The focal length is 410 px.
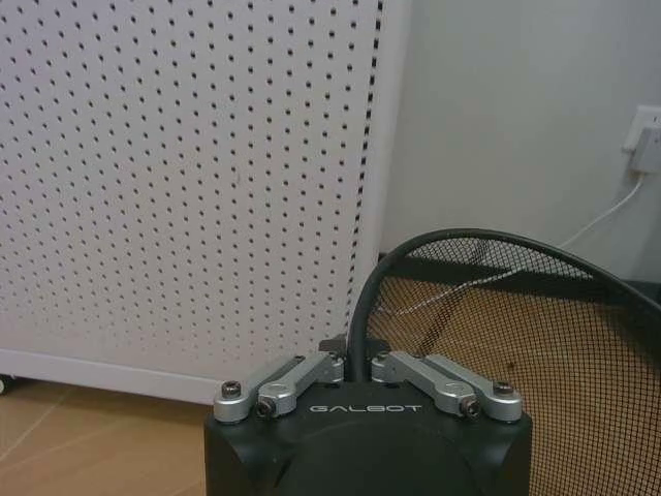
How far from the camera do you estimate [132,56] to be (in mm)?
376

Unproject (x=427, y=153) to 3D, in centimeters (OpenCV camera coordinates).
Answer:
(20.6, -21.6, 88.4)

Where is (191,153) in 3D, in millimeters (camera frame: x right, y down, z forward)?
(-143, -100, 409)

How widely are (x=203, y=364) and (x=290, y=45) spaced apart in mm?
386

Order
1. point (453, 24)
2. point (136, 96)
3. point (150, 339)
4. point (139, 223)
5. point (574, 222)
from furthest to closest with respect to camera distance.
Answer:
point (574, 222) → point (453, 24) → point (150, 339) → point (139, 223) → point (136, 96)

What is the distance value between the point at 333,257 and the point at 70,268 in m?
0.316

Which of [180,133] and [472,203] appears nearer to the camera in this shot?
[180,133]

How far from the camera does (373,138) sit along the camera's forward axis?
392 mm

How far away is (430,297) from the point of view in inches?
36.61

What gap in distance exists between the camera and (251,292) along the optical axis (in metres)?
0.469

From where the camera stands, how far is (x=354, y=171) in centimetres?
40.1

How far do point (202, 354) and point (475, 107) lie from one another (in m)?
0.708

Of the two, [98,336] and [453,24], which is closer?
[98,336]

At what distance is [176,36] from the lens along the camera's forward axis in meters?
0.365

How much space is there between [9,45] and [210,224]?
24.7cm

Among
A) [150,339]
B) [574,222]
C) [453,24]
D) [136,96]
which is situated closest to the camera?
[136,96]

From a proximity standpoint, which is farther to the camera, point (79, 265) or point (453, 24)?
point (453, 24)

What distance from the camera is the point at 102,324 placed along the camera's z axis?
509mm

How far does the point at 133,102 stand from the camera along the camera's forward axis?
39.4cm

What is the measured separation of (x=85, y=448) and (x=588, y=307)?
101.9 centimetres

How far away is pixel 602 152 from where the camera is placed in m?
0.840

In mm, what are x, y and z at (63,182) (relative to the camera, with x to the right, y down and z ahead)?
(-293, -76, 436)

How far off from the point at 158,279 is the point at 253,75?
256 mm
